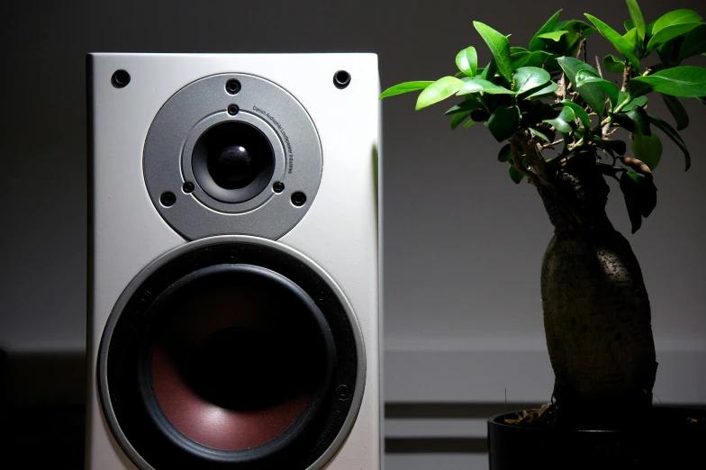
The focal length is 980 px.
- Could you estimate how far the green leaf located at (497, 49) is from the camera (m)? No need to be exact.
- 0.57 m from the camera.
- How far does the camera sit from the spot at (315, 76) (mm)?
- 617 mm.
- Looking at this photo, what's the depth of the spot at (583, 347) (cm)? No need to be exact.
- I'd say 58 cm.
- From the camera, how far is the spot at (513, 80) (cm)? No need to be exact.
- 57 cm or so.
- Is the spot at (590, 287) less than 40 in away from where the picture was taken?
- Yes.
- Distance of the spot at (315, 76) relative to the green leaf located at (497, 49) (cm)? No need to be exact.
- Approximately 12 cm.
